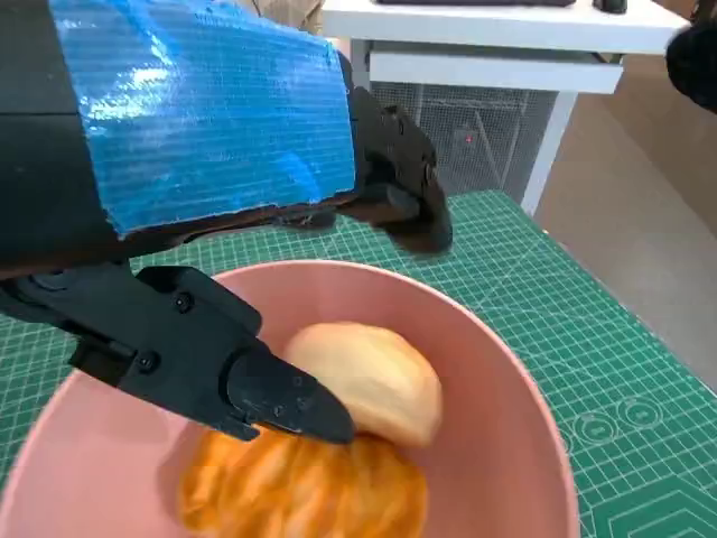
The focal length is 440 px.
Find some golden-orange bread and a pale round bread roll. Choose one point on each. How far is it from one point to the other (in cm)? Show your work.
Golden-orange bread: at (280, 484), depth ≈ 18.6 cm
Pale round bread roll: at (384, 381), depth ≈ 19.8 cm
Gap across the image ≈ 6.1 cm
Depth gap = 19.8 − 18.6 = 1.2 cm
Total distance = √(gap across the image² + depth gap²) = √(6.1² + 1.2²) = 6.2 cm
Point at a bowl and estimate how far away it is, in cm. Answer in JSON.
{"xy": [103, 458], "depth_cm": 17.7}
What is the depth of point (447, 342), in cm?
21.8
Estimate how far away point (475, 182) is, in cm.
132.0
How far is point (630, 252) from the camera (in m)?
1.442
